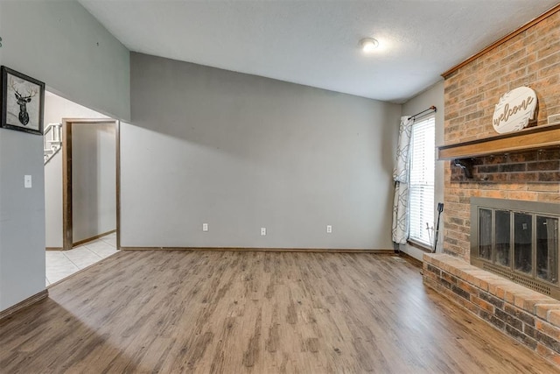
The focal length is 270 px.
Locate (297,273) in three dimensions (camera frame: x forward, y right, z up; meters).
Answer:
(3.34, 0.21, -1.07)

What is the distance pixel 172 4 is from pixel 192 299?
2958 mm

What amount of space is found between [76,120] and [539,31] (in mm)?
5699

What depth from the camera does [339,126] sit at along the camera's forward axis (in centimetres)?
434

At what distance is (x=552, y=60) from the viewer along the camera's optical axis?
6.48 ft

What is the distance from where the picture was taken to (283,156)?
4340 millimetres

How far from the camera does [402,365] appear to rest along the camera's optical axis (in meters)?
1.68

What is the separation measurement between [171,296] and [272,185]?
2233 millimetres

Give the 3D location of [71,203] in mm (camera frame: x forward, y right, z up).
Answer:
(4383, -3390, -270)

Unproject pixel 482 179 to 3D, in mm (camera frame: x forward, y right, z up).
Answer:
(2615, 1964, 68)

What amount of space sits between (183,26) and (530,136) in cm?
349

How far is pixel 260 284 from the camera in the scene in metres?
2.98

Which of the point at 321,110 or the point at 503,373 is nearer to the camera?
the point at 503,373

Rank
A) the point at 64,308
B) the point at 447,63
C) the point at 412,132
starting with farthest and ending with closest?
1. the point at 412,132
2. the point at 447,63
3. the point at 64,308

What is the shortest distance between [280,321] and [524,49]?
2.96 m

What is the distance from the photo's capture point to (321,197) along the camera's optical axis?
4.35 metres

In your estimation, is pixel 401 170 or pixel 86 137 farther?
pixel 86 137

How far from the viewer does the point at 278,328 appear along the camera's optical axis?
2088mm

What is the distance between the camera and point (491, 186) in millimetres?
2516

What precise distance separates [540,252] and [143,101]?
16.8 feet

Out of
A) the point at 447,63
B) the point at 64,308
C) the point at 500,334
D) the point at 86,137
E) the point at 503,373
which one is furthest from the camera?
the point at 86,137

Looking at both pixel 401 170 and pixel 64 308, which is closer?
pixel 64 308

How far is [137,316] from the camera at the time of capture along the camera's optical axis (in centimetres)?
226
